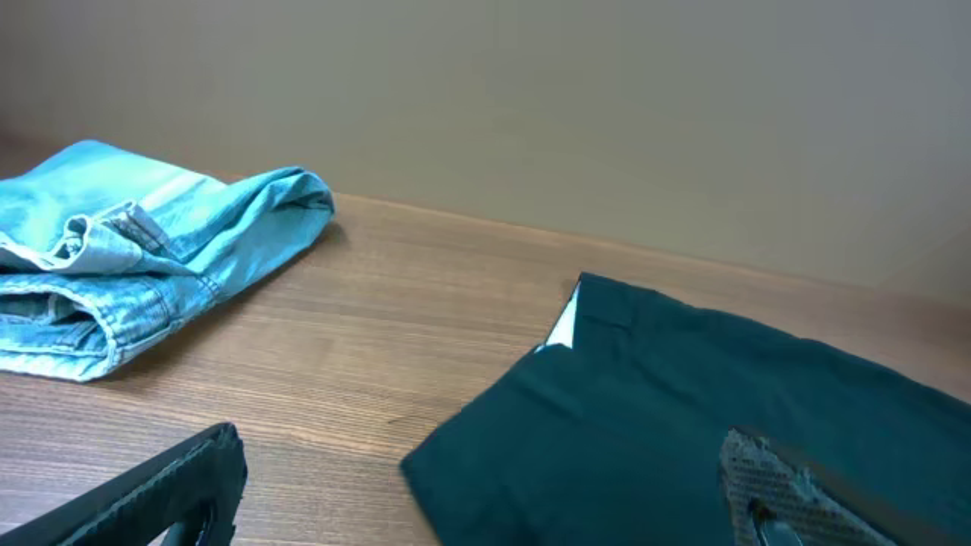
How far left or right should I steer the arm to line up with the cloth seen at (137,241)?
0.221m left.
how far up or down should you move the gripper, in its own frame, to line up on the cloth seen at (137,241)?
0.045m down.
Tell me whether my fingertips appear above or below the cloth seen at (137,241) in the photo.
Below.
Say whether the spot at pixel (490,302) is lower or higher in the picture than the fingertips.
Higher.
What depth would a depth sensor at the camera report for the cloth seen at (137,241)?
0.309m.
